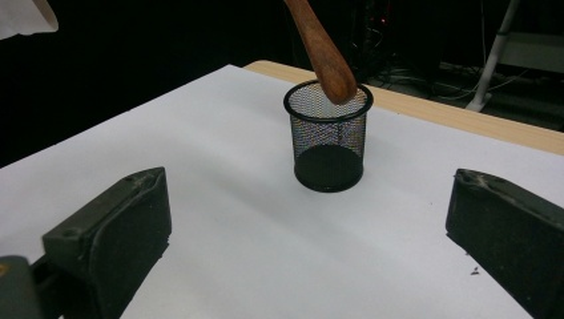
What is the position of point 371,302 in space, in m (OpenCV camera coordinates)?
(0.072, 0.114, 0.229)

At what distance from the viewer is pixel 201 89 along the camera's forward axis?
1.860ft

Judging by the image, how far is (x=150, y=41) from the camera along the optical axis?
855mm

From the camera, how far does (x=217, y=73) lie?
622 mm

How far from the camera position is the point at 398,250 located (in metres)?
0.26

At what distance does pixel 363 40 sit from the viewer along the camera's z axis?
6.154ft

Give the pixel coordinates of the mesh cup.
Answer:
[327,136]

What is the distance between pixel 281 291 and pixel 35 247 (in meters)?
0.27

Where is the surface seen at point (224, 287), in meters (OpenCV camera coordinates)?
(-0.050, 0.112, 0.251)

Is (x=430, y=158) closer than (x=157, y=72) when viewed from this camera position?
Yes

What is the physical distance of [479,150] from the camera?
351mm

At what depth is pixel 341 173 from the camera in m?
0.31

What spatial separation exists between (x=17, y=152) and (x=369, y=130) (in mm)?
849

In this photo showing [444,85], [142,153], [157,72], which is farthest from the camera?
[444,85]

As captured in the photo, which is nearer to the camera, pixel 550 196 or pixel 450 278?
pixel 450 278

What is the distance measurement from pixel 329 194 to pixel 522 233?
260 mm

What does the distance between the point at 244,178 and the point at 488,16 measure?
1.73m

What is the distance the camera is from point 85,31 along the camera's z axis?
73.3 centimetres
